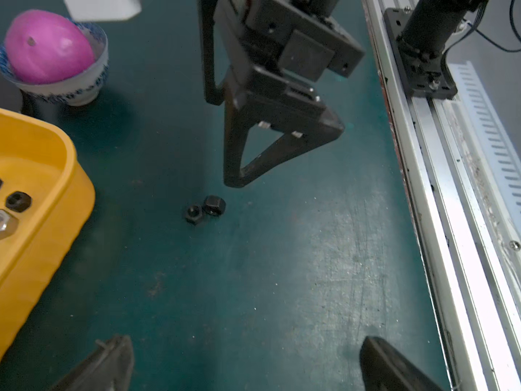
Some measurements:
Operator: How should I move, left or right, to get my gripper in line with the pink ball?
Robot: left
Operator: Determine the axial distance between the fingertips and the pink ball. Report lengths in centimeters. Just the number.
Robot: 22.0
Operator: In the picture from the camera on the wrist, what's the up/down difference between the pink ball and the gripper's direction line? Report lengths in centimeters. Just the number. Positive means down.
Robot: -11.0
